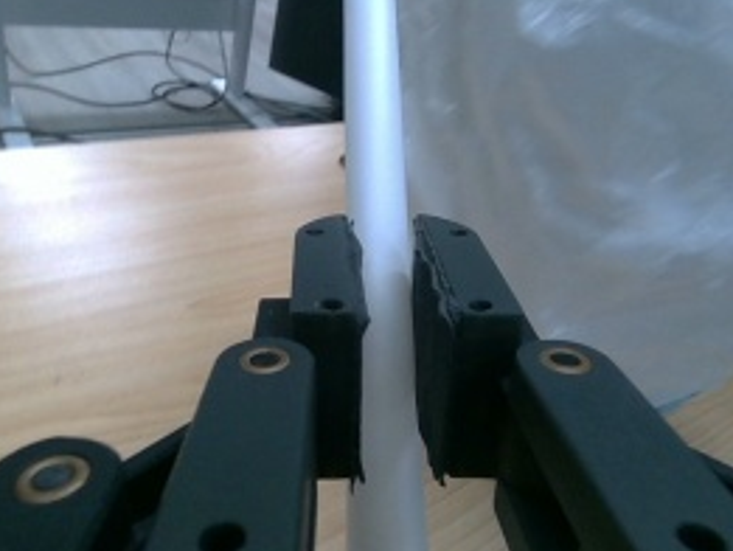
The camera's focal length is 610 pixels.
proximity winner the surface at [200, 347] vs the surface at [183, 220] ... the surface at [200, 347]
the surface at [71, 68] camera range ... 206.3 cm
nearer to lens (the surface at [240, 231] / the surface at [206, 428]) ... the surface at [206, 428]
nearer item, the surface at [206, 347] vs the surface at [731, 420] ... the surface at [206, 347]
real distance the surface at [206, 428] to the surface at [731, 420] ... 42.2 cm
